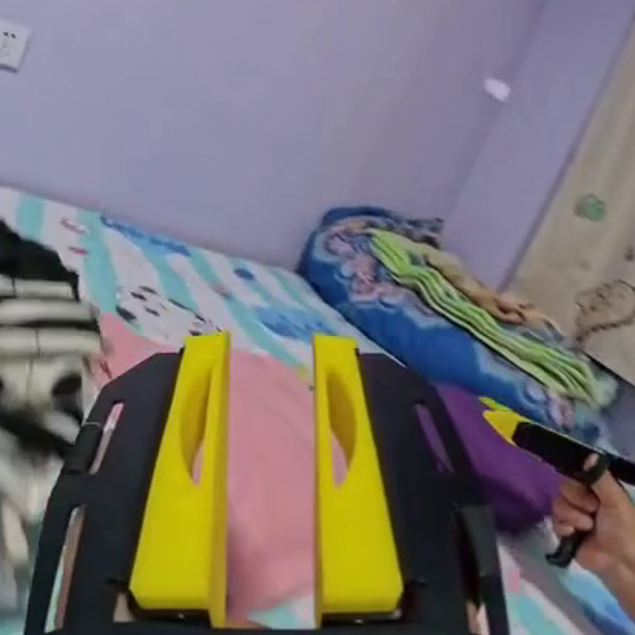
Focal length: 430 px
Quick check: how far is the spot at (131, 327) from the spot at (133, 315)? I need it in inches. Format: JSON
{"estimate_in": 2.2}

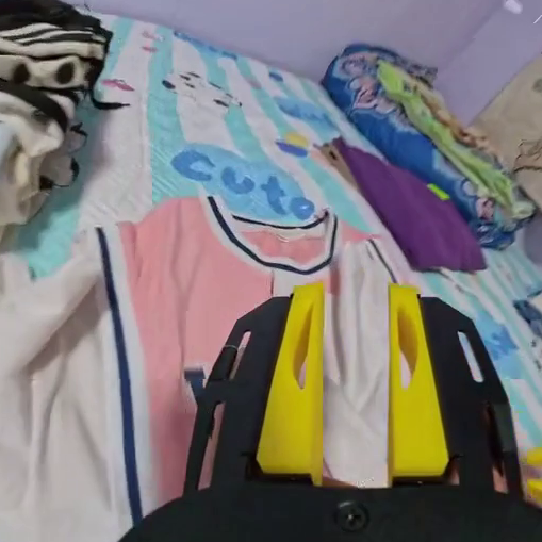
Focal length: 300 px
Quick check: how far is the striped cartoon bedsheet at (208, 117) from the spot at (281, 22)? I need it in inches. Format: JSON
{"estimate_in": 38.0}

